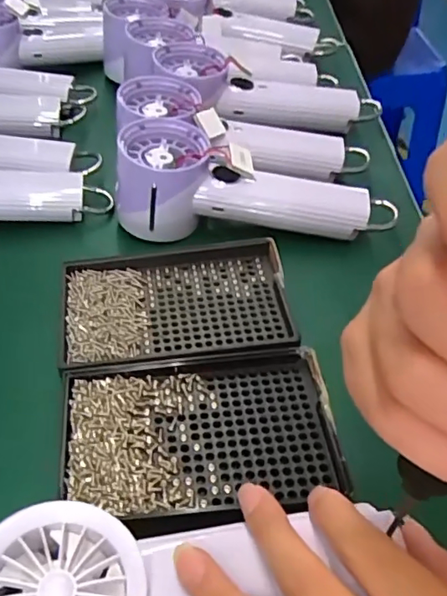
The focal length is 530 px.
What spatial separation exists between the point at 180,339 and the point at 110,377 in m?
0.051

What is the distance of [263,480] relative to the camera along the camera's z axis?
0.250m

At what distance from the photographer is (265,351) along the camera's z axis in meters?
0.295

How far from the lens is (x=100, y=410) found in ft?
0.890

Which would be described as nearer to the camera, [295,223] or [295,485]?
[295,485]

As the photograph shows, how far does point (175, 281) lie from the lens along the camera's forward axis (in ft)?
1.139

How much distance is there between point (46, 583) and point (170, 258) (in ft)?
0.743

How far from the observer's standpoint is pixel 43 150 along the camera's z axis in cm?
43.0

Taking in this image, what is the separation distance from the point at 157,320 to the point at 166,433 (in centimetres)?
8.1

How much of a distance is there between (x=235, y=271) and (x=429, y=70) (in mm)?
1007

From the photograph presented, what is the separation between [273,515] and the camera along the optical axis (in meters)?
0.203

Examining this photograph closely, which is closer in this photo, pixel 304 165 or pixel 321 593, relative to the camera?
pixel 321 593

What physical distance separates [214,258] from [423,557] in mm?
218

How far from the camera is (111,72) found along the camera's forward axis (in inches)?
22.14

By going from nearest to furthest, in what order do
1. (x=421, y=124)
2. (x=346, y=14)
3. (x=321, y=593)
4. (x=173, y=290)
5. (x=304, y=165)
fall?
(x=321, y=593), (x=173, y=290), (x=304, y=165), (x=346, y=14), (x=421, y=124)

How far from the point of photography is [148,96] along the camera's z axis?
0.437 m

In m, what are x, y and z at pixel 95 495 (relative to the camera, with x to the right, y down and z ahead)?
(-0.060, 0.093, 0.235)

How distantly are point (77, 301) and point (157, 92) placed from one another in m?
0.201

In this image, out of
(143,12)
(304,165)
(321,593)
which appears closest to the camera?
(321,593)

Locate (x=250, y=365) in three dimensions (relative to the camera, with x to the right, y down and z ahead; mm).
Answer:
(15, 39, 299)

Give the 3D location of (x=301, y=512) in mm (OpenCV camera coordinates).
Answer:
(35, 96, 230)

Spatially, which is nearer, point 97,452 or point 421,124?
point 97,452

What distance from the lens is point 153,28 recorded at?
51.6 centimetres
